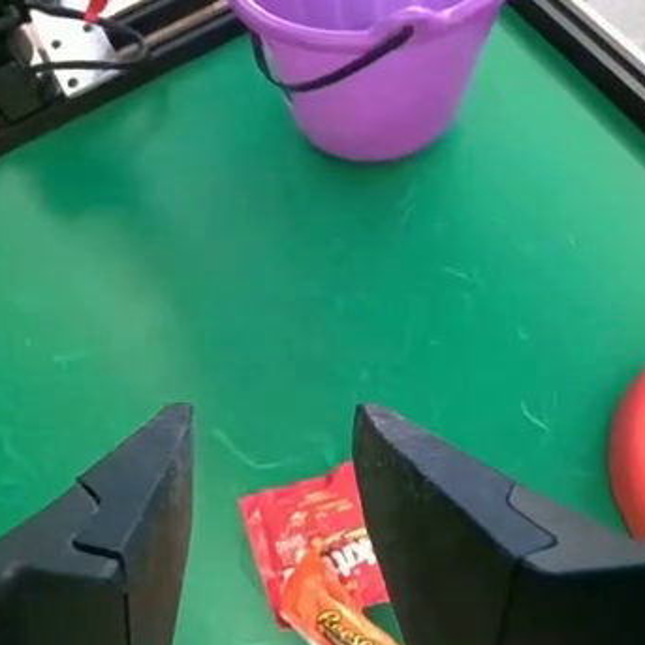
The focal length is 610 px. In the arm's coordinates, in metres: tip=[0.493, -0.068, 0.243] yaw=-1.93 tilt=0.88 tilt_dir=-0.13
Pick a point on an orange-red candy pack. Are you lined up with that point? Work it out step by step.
Orange-red candy pack: at (320, 572)
Where the gripper would land if it went straight down: (371, 584)
Offset right in the image ≈ -0.023 m
Offset up in the image ≈ 0.003 m
Image right, in the arm's axes = (cos(yaw), sin(yaw)) = (cos(-1.93), sin(-1.93)) = (-0.352, -0.936)
Image up, in the arm's axes = (-sin(yaw), cos(yaw)) = (0.936, -0.352)
Move = offset right × image right + offset up × image up = -0.023 × (-0.352, -0.936) + 0.003 × (0.936, -0.352) = (0.011, 0.020) m
New position = tip + move = (0.493, -0.068) + (0.011, 0.020) = (0.504, -0.048) m
Length of the move = √(0.011² + 0.020²) = 0.023 m
Lined up (within 0.02 m)? 0.023 ≥ 0.02, so no
